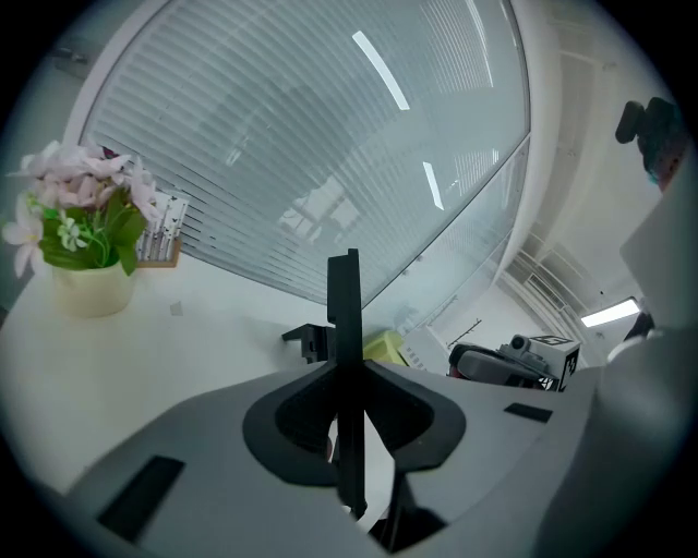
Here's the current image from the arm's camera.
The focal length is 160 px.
| depth gap pixel column 443, row 189 vs pixel column 215, row 167 | 0.31 m |
| Euclidean pixel column 215, row 167–pixel column 443, row 189 | 0.72 m |
| 3D dist pixel column 239, row 182 to pixel column 473, row 279 | 2.17 m |
